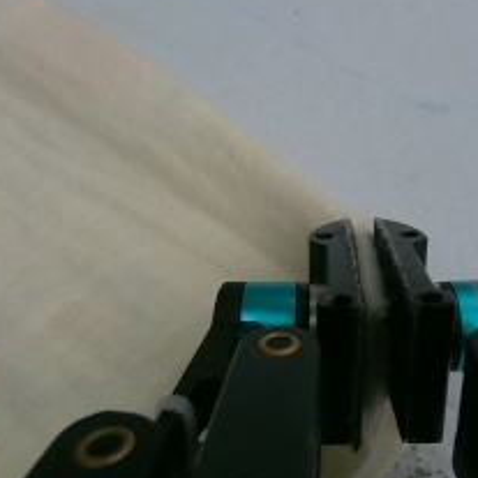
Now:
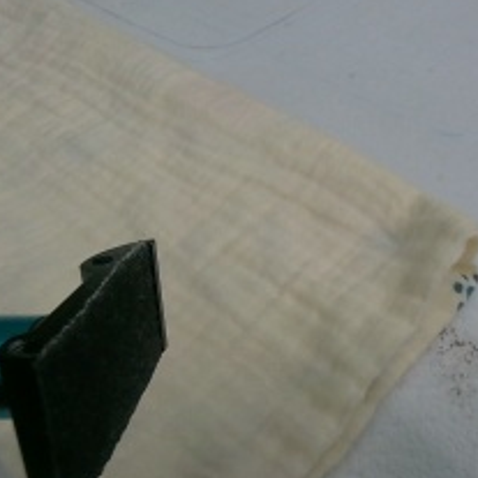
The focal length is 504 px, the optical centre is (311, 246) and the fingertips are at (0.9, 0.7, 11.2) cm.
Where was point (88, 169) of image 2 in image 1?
out of view
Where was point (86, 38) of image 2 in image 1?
out of view
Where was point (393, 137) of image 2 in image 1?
[348, 110]
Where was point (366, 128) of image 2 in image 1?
[309, 95]
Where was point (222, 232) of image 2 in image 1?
[57, 286]
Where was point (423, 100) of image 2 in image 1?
[397, 51]
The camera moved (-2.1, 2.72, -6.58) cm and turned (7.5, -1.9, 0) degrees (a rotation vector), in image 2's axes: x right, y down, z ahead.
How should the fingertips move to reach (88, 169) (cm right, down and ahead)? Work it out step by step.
In image 1: out of view, so can't triangulate
Depth ≈ 19.1 cm
Right of the camera = (x − centre x) × depth / focal length = (88 − 311) × 19.1 / 504 = -8.5 cm
Down from the camera = (y − centre y) × depth / focal length = (169 − 246) × 19.1 / 504 = -2.9 cm
From the fingertips = (right, down, depth) − fingertips = (-8.5, -2.9, 19.1) − (0.9, 0.7, 11.2) = (-9.4, -3.6, 7.9) cm
Between the fingers? no
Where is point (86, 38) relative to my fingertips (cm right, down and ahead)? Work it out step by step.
In image 1: out of view, so can't triangulate
Depth ≈ 24.9 cm
Right of the camera = (x − centre x) × depth / focal length = (86 − 311) × 24.9 / 504 = -11.1 cm
Down from the camera = (y − centre y) × depth / focal length = (38 − 246) × 24.9 / 504 = -10.3 cm
From the fingertips = (right, down, depth) − fingertips = (-11.1, -10.3, 24.9) − (0.9, 0.7, 11.2) = (-12.0, -11.0, 13.7) cm
Between the fingers? no
